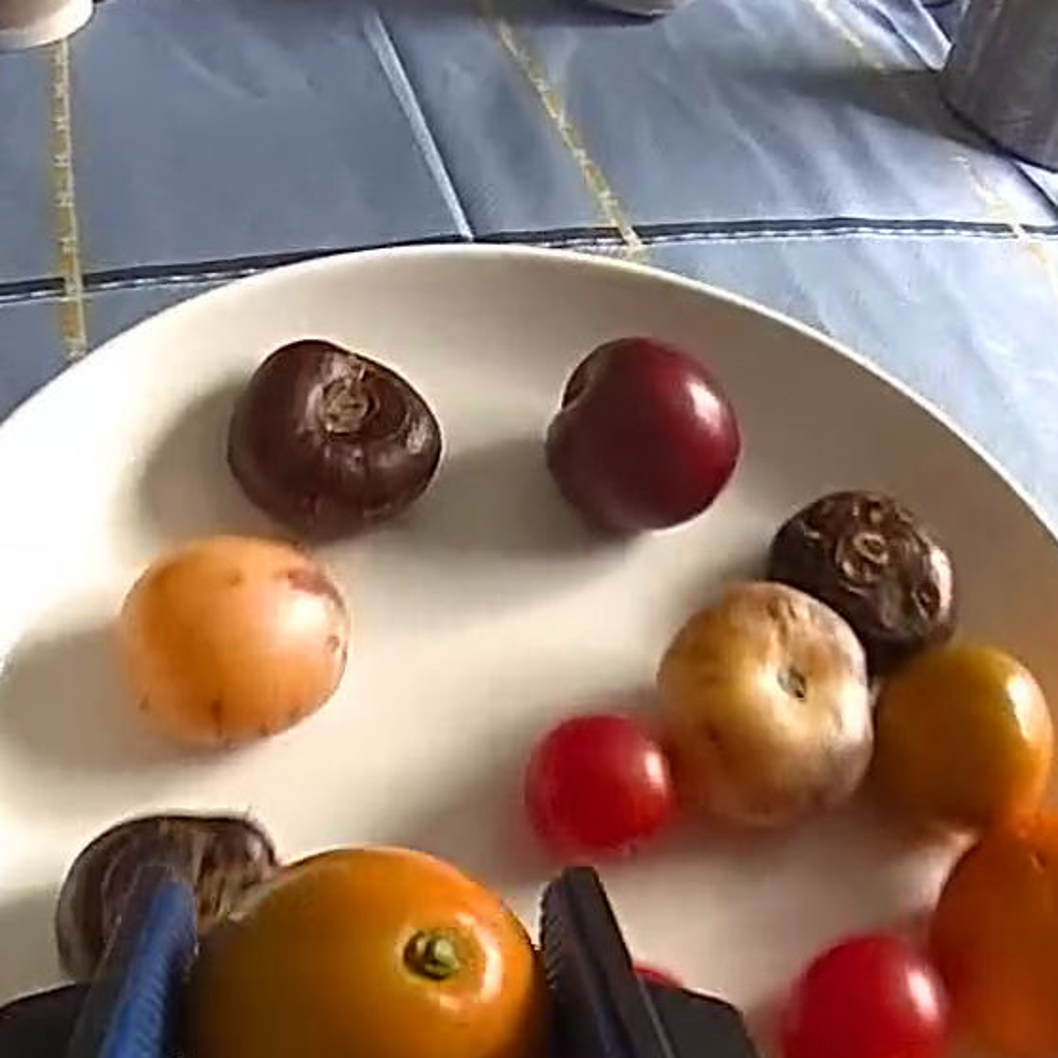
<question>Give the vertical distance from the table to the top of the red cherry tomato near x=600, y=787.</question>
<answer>It reaches 3.2 cm.</answer>
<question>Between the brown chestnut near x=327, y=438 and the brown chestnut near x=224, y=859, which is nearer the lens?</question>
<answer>Looks like the brown chestnut near x=224, y=859.</answer>
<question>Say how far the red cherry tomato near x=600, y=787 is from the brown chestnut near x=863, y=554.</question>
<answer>8.1 cm</answer>
